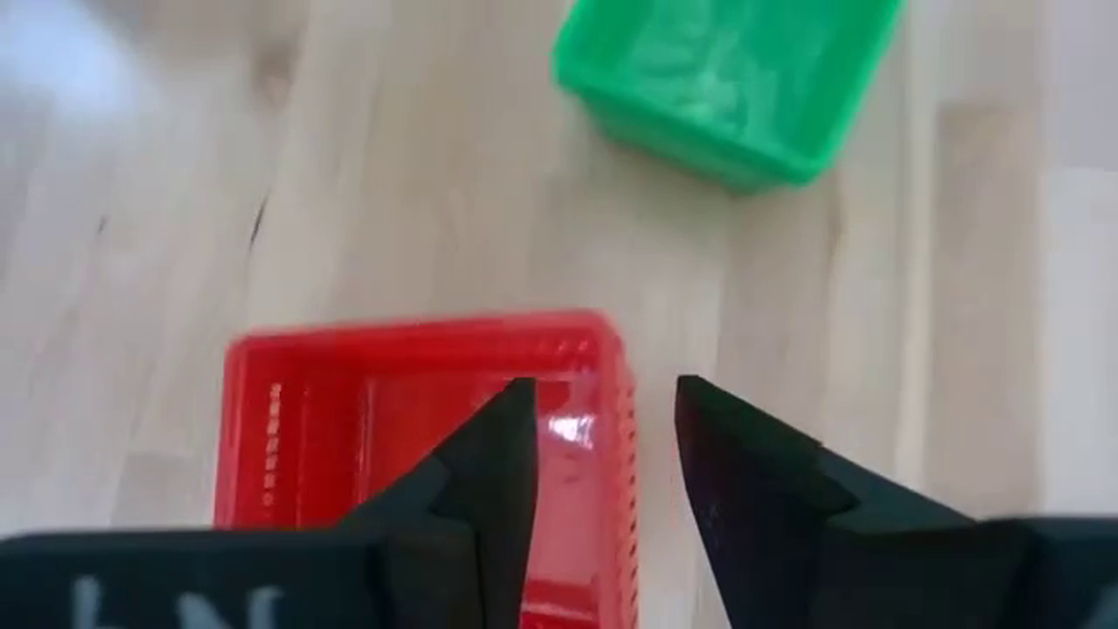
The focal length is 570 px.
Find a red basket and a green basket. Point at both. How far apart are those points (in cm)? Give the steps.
Red basket: at (346, 395), depth ≈ 25.9 cm
Green basket: at (724, 81), depth ≈ 27.3 cm
Offset across the image ≈ 23.0 cm
Depth offset = 27.3 - 25.9 = 1.4 cm
Total distance = √(offset across the image² + depth offset²) = √(23.0² + 1.4²) = 23.0 cm
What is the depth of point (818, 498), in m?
0.063
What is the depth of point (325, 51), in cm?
30.3
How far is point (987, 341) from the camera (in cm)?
24.6
